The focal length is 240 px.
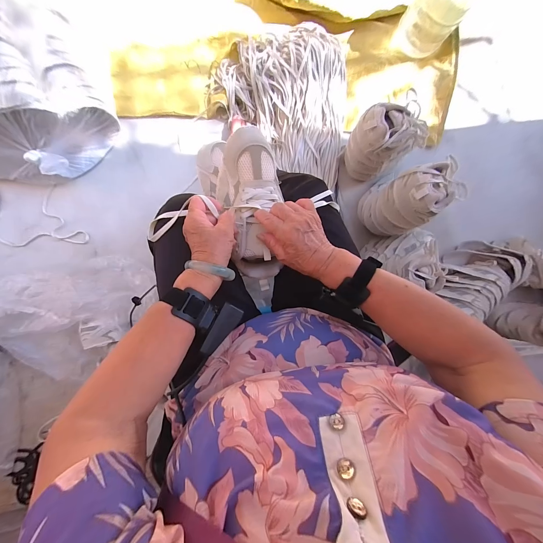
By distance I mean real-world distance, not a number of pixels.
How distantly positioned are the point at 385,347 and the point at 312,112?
2.305 ft

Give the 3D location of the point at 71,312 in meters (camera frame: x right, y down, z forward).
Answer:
(-0.489, 0.099, 0.597)

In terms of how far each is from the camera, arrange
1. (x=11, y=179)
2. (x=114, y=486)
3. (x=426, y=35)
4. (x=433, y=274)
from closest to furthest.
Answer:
(x=114, y=486) → (x=433, y=274) → (x=11, y=179) → (x=426, y=35)

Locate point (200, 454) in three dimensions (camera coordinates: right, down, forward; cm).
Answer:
(-5.6, 14.4, 19.1)

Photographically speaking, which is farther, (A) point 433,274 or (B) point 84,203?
(B) point 84,203

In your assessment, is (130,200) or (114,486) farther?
(130,200)

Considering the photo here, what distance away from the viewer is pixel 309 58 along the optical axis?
2.267 feet

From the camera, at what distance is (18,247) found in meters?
0.706

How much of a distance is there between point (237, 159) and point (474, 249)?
93.1 centimetres

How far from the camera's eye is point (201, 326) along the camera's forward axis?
11.95 inches

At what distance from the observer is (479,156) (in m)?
1.299

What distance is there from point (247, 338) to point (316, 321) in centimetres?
10.1

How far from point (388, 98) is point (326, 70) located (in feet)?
0.934

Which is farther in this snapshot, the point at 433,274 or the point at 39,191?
the point at 39,191

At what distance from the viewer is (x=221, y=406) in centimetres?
21.9

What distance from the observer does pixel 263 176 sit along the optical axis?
0.375 m

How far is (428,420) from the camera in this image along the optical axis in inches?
7.70

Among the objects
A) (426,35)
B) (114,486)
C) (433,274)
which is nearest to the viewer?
(114,486)

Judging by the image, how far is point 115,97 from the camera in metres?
0.720

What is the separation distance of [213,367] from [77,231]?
67.6cm

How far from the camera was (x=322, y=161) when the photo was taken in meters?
0.776

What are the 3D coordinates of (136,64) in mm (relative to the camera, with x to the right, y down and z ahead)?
(-411, -629, 743)

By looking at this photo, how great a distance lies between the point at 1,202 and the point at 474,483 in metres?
1.097
